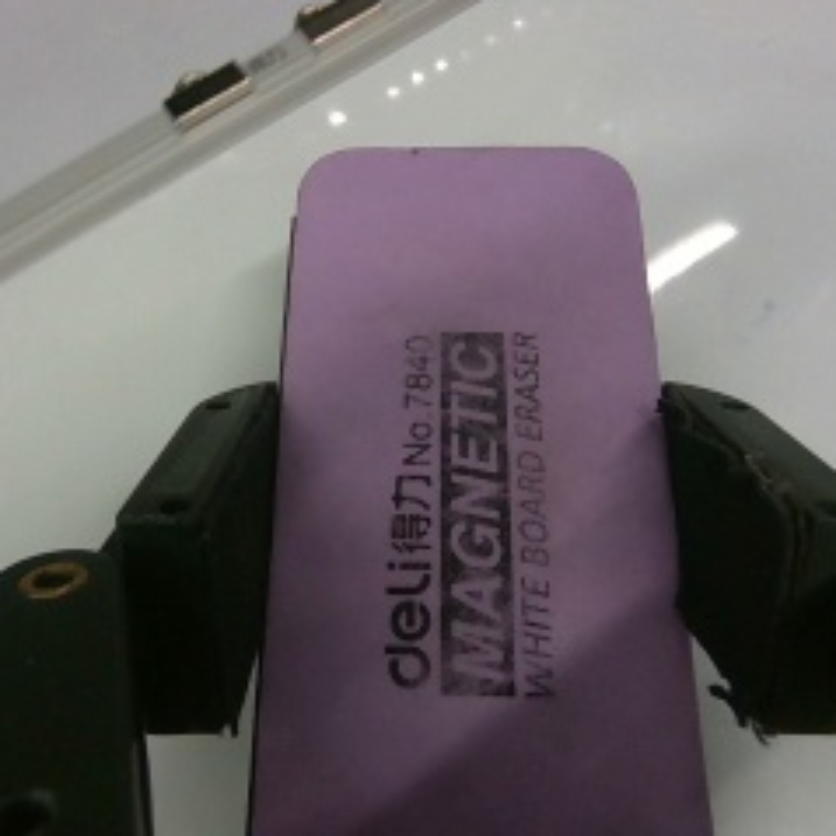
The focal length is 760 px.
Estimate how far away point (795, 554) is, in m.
0.07
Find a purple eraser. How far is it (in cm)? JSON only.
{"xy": [480, 708], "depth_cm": 7.8}
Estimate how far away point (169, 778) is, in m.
0.12
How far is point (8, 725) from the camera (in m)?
0.05
